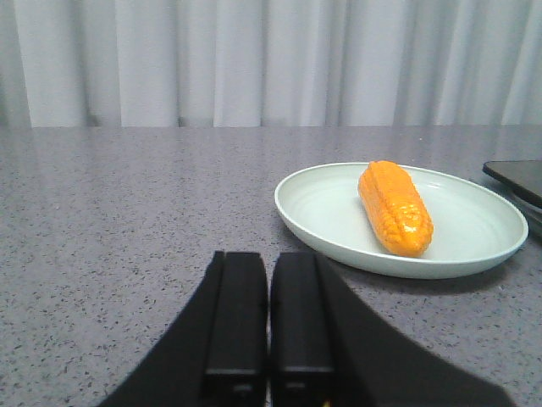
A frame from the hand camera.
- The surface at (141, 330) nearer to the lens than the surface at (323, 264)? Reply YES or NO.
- NO
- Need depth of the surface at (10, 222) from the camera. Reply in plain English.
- Somewhere near 35.8 centimetres.
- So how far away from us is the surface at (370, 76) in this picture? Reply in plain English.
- It's 70.4 centimetres away.
